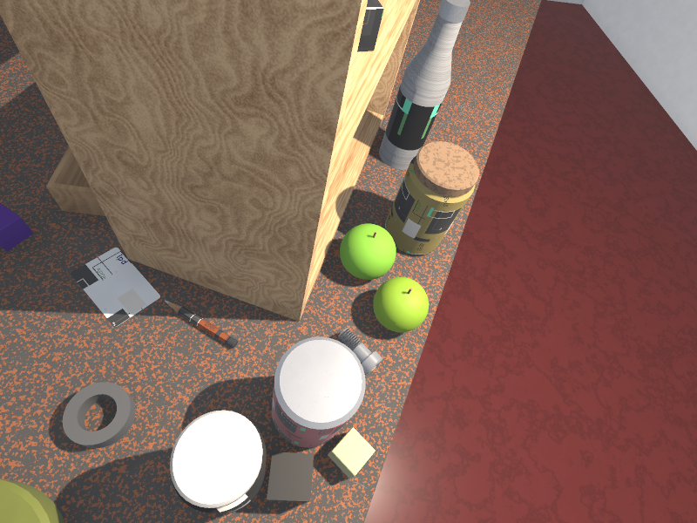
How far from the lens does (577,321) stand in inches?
65.03

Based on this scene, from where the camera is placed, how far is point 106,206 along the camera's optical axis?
38.7cm

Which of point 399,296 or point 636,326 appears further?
point 636,326

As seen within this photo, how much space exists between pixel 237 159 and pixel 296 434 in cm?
22.9

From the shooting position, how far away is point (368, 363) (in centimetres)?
43.3

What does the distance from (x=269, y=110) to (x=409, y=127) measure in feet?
1.168

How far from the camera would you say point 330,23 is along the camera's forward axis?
0.187 m

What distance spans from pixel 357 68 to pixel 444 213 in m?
0.184

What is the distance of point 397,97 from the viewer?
54.7cm

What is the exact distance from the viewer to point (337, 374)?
0.333 m

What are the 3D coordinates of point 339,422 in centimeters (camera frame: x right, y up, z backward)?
(-0.7, -12.3, -31.6)

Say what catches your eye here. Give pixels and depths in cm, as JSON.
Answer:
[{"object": "bottle", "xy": [422, 88], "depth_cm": 50.6}, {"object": "jar", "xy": [219, 462], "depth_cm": 27.1}, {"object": "bolt", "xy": [361, 350], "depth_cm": 44.2}]

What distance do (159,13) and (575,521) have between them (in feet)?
5.280

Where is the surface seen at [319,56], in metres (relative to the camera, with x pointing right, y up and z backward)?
(-0.014, 0.100, -0.202)

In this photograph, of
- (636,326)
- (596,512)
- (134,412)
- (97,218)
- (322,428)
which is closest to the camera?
(322,428)

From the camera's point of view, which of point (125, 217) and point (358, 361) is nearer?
point (358, 361)

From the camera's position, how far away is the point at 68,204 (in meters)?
0.477

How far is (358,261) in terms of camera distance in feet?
1.534
